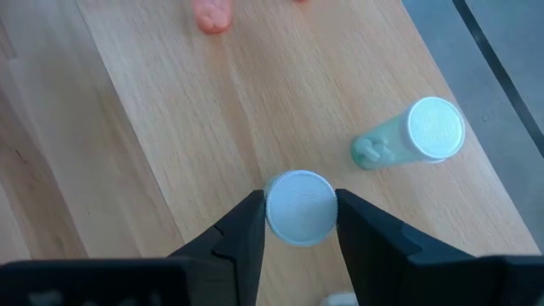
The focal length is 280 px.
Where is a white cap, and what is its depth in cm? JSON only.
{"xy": [301, 195], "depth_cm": 9.6}
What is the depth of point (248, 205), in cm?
8.9
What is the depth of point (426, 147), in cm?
10.8
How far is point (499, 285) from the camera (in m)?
0.037
